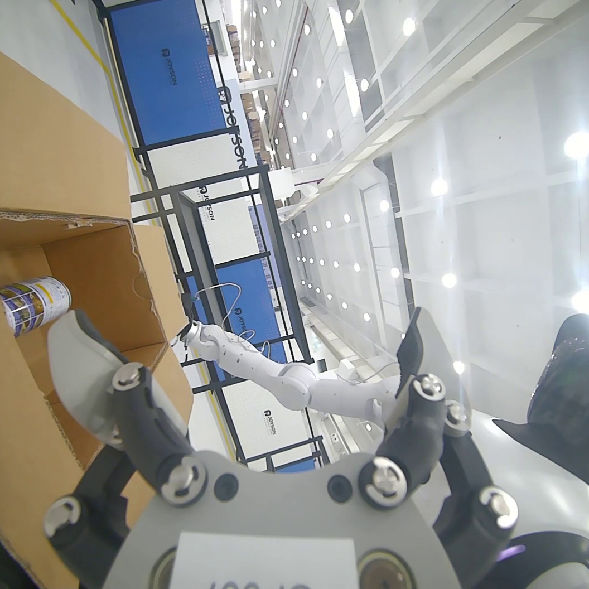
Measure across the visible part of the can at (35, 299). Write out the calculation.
Real size ≈ 5.7 cm
Edge pixels: (29, 280), (44, 323)
Apparent size = √((44 - 29)² + (323 - 280)²) = 46 px
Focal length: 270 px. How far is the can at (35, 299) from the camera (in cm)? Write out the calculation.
Distance = focal length × real size / apparent size = 270 × 5.7 / 46 = 33.5 cm
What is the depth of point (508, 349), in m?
3.924
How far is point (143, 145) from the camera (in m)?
2.701
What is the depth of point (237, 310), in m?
3.180
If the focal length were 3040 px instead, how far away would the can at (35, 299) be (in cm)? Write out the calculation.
Distance = focal length × real size / apparent size = 3040 × 5.7 / 46 = 376.7 cm
